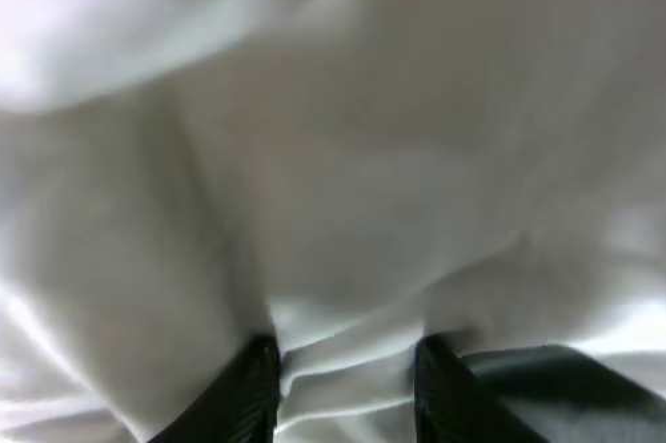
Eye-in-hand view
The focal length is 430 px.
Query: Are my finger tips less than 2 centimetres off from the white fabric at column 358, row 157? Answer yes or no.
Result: No
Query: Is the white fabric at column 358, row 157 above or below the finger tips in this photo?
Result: Above
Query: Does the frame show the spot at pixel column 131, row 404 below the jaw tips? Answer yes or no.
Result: Yes
